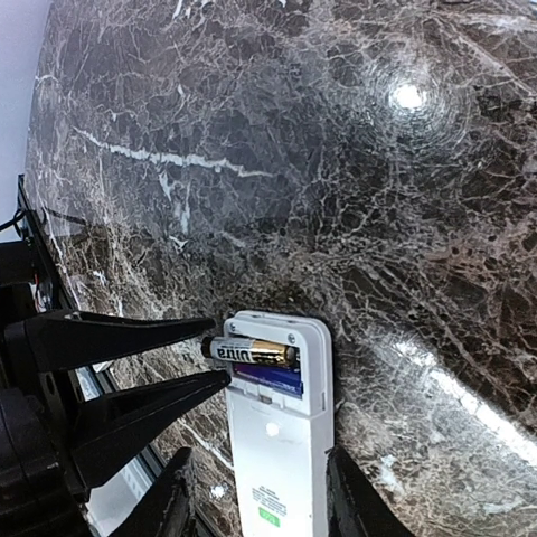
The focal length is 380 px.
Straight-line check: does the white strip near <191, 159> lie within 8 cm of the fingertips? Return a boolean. false
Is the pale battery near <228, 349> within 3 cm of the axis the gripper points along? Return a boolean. true
